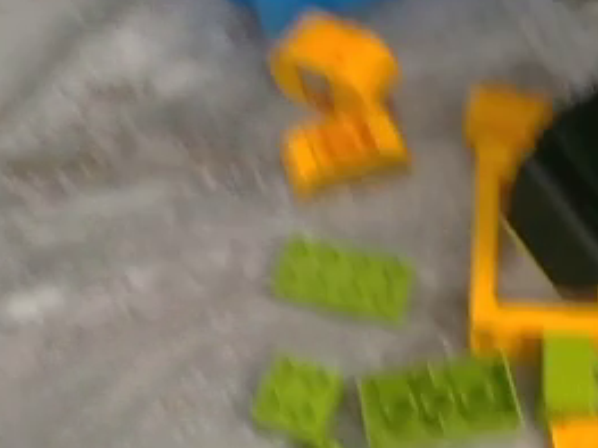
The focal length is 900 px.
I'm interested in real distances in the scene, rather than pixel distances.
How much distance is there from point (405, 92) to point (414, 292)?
0.404ft

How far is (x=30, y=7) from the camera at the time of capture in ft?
1.84

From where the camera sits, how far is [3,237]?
0.47 metres

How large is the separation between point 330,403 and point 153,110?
0.21 metres

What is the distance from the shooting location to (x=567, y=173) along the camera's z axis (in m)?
0.32

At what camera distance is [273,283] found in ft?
1.40

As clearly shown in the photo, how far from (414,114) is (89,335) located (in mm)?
204

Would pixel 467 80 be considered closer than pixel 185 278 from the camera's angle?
No

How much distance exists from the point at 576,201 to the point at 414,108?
7.12 inches

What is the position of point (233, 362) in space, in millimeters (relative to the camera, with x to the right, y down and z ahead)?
(-30, 64, 417)

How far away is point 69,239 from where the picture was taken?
0.46 metres

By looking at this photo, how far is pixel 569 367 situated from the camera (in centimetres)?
36.7

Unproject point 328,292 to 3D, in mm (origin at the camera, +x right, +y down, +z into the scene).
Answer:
(14, 32, 422)

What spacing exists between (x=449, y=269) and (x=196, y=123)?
164mm

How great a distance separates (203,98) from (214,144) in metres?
0.03

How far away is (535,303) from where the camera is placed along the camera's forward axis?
0.41 metres

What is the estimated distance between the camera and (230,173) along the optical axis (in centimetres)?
47.5

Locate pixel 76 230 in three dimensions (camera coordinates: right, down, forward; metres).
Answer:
(-0.116, 0.003, 0.466)

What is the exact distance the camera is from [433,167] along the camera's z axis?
46.2cm
